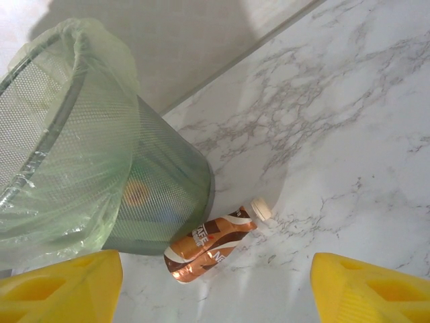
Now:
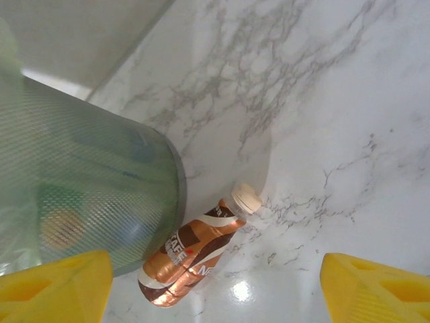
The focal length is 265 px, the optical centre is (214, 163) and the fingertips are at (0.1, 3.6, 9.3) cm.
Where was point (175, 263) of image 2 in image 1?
[198, 245]
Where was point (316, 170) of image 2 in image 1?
[316, 197]
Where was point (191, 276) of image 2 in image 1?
[207, 258]
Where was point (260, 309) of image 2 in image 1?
[255, 300]
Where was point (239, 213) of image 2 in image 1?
[254, 217]
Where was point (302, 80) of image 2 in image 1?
[316, 134]
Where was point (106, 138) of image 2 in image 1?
[173, 142]
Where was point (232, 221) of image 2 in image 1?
[247, 222]
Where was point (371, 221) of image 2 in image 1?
[351, 238]
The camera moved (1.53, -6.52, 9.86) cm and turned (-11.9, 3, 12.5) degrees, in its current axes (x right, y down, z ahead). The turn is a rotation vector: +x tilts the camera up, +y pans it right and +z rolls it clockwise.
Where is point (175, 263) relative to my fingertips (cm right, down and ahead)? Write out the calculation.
In image 1: (198, 245)
Lens distortion: small
Corrected for the turn = (198, 245) rotated by (11.9, -3, -12.5) degrees = (197, 191)
Disparity in y = 191 - 263 = -72 px
Pixels from centre = 191 - 163 = 28 px
Depth = (focal length · move down - pixels from centre · move ahead) / disparity = (265 · (-6.52) - 28 · 9.86) / (-72) = (-1727.8 - 276.08) / (-72) = -2003.88 / (-72) = 27.8 cm
Right of the camera = (x - centre x) · depth / focal length = (175 - 214) · 27.8 / 265 = -4.1 cm
Down from the camera = (y - centre y) · depth / focal length = (263 - 163) · 27.8 / 265 = 10.5 cm
From the fingertips = (right, down, depth) - fingertips = (-4.1, 10.5, 27.8) - (0.1, 3.6, 9.3) = (-4.2, 6.9, 18.5) cm
Would closing now pinch that exact spot? no
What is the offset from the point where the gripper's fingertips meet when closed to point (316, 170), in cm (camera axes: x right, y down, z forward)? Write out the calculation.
In image 1: (316, 197)
Lens distortion: small
Corrected for the turn = (316, 197) rotated by (11.9, -3, -12.5) degrees = (300, 121)
Disparity in y = 121 - 170 = -49 px
Pixels from centre = 121 - 163 = -42 px
Depth = (focal length · move down - pixels from centre · move ahead) / disparity = (265 · (-6.52) - (-42) · 9.86) / (-49) = (-1727.8 - (-414.12)) / (-49) = -1313.68 / (-49) = 26.8 cm
Right of the camera = (x - centre x) · depth / focal length = (316 - 214) · 26.8 / 265 = 10.3 cm
Down from the camera = (y - centre y) · depth / focal length = (170 - 163) · 26.8 / 265 = 0.7 cm
From the fingertips = (right, down, depth) - fingertips = (10.3, 0.7, 26.8) - (0.1, 3.6, 9.3) = (10.2, -2.9, 17.5) cm
Would closing now pinch that exact spot? no
